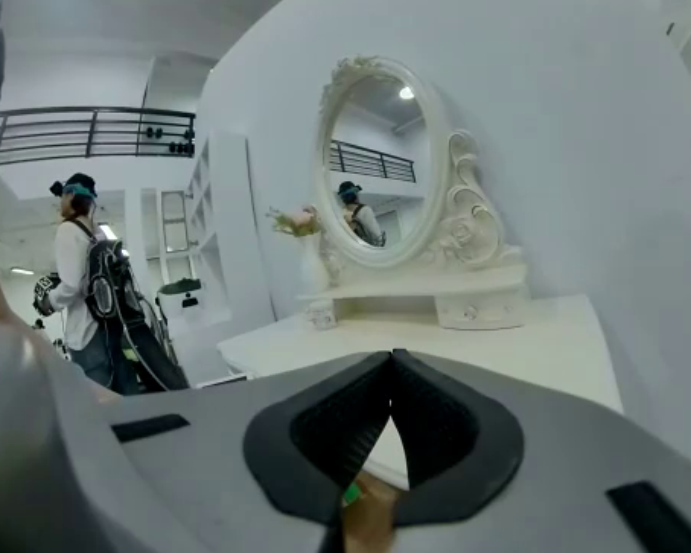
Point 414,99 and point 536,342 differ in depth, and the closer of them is point 536,342.
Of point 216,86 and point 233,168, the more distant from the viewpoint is point 216,86.
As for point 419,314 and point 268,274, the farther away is point 268,274.
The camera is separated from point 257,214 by 1.3 m.
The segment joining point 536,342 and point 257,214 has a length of 1.4 m.
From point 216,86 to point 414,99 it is 2.5 m.
